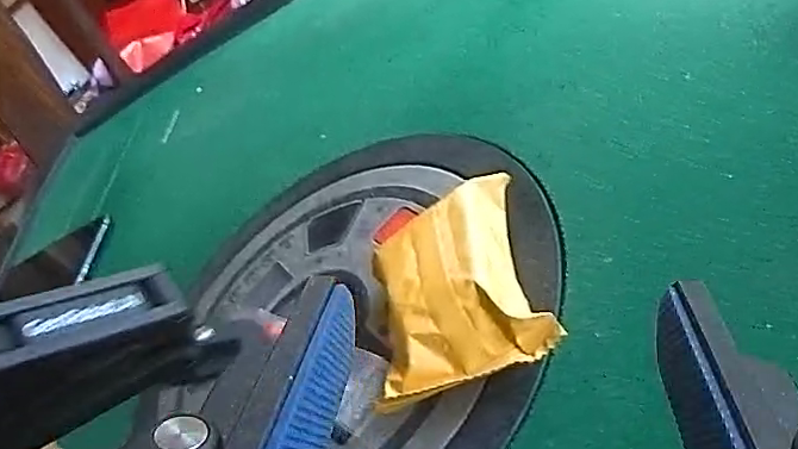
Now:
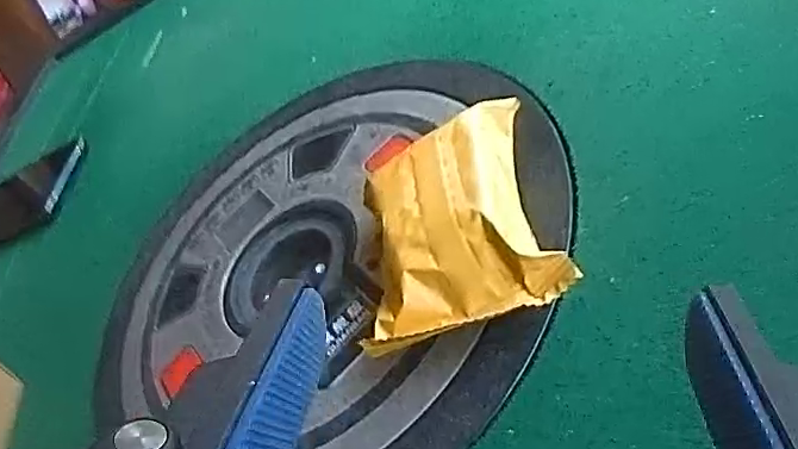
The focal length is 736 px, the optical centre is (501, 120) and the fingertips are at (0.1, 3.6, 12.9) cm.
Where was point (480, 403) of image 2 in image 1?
out of view
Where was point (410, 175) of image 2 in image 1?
[411, 248]
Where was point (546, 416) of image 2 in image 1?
out of view
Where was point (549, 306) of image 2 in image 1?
[540, 362]
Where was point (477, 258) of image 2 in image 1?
[473, 322]
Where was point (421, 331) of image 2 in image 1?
[426, 389]
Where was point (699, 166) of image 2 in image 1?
[674, 224]
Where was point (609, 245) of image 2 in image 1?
[593, 303]
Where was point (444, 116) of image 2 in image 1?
[443, 189]
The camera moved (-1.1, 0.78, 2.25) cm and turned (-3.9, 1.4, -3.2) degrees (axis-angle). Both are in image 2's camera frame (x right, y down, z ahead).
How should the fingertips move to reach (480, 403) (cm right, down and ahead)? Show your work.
Match in image 1: out of view, so can't triangulate
Estimated depth ≈ 19.6 cm
Right of the camera ≈ -0.6 cm
Down from the camera ≈ 8.0 cm
From the fingertips = (right, down, depth) - fingertips = (-0.6, 8.0, 19.6) - (0.1, 3.6, 12.9) = (-0.7, 4.4, 6.7) cm
Between the fingers? no
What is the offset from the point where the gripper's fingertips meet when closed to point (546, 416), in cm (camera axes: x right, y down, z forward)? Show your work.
Match in image 1: out of view, so can't triangulate
Estimated depth ≈ 18.5 cm
Right of the camera ≈ 1.2 cm
Down from the camera ≈ 7.9 cm
From the fingertips = (right, down, depth) - fingertips = (1.2, 7.9, 18.5) - (0.1, 3.6, 12.9) = (1.1, 4.3, 5.6) cm
Between the fingers? no
